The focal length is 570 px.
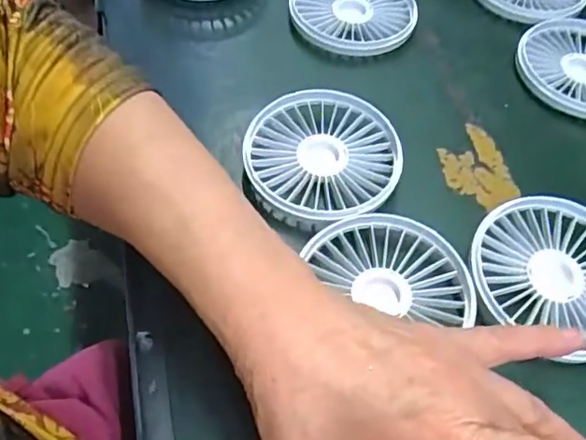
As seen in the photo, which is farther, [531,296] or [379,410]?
[531,296]

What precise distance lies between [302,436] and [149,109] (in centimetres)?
15.8

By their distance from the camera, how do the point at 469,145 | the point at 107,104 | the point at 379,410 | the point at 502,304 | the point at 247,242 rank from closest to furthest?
the point at 379,410
the point at 247,242
the point at 107,104
the point at 502,304
the point at 469,145

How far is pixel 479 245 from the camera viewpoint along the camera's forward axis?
0.30 metres

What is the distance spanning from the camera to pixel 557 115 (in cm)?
37.8

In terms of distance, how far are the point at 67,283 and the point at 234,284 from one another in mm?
950

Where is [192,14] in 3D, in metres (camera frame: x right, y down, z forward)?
(-0.072, -0.147, 0.413)

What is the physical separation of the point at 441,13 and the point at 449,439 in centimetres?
34.3

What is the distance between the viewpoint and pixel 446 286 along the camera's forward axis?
0.947 feet

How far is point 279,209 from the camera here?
1.031 feet

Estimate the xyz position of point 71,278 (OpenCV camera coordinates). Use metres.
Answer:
(-0.412, 0.109, 1.076)

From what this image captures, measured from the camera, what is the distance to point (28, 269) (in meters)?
1.08

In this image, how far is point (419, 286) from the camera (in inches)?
11.26

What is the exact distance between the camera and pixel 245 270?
218mm

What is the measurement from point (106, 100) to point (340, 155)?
135 mm

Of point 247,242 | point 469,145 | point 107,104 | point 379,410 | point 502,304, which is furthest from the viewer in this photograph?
point 469,145

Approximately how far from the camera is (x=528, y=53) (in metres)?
0.40

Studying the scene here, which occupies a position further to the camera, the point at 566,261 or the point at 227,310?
the point at 566,261

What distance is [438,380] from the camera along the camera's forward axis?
7.76 inches

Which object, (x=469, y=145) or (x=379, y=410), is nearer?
(x=379, y=410)

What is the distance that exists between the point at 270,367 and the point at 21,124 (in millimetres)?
162

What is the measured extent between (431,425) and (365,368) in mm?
29

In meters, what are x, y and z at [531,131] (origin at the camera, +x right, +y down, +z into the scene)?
(0.156, -0.058, 0.369)
